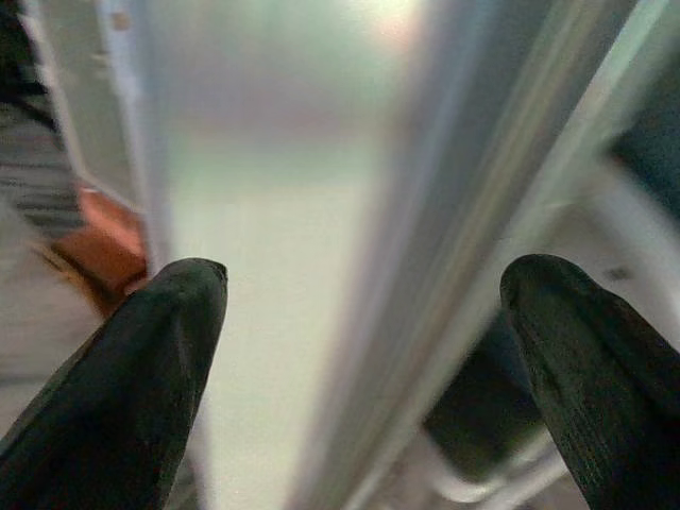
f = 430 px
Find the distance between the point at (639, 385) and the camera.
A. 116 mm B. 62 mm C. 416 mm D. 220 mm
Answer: B
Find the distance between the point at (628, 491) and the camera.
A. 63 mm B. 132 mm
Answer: A
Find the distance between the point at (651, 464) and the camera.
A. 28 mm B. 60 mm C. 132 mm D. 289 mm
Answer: B
